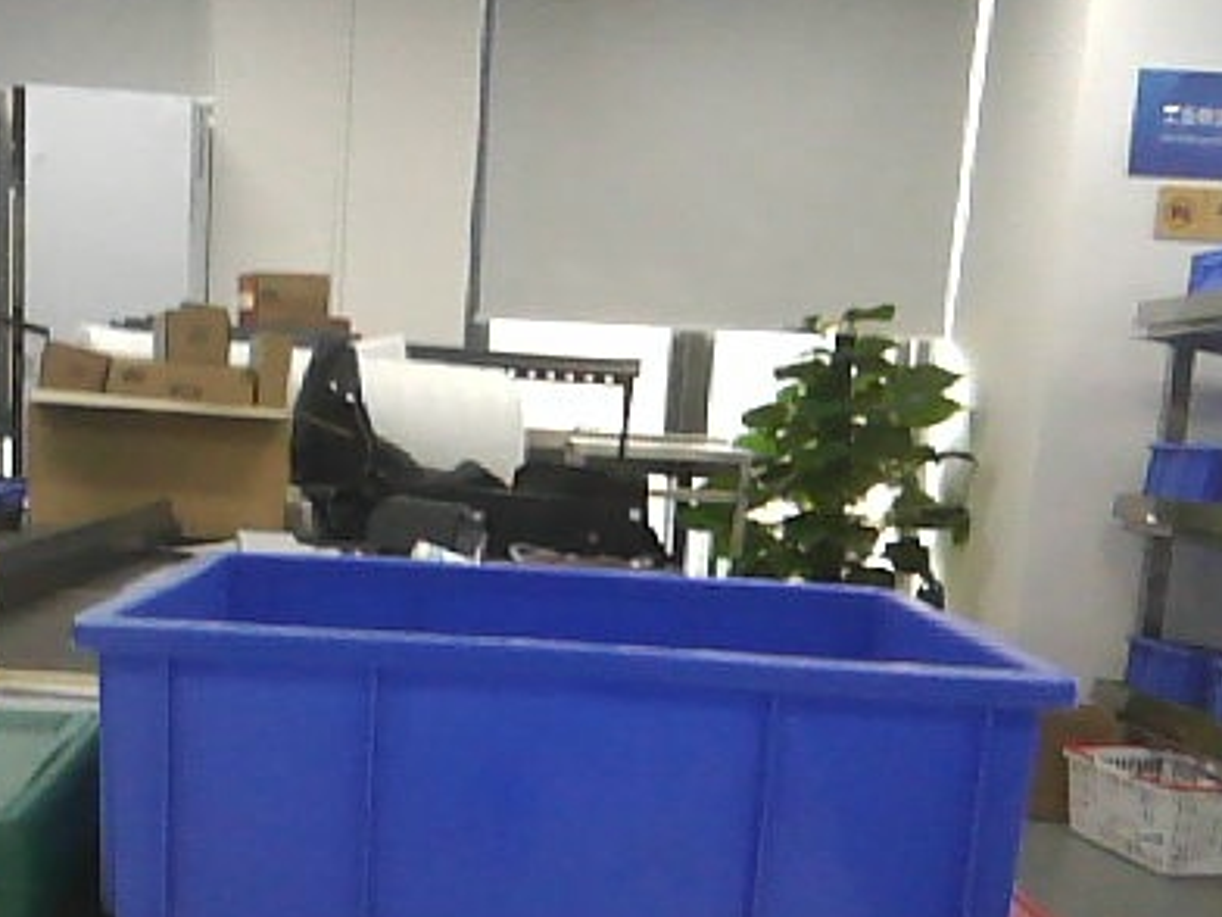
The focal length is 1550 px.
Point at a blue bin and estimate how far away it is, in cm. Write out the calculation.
Location: (444, 771)
Opposite edges: (105, 746), (1020, 808)
Size in the image = sqrt((1020 - 105)**2 + (808 - 746)**2) = 917 px
Physical size ~ 44.1 cm
Distance from the camera = focal length * physical size / size in the image = 1550 * 44.1 / 917 = 74.5 cm
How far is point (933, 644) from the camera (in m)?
0.904
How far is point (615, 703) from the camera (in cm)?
73.5
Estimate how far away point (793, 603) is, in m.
1.051
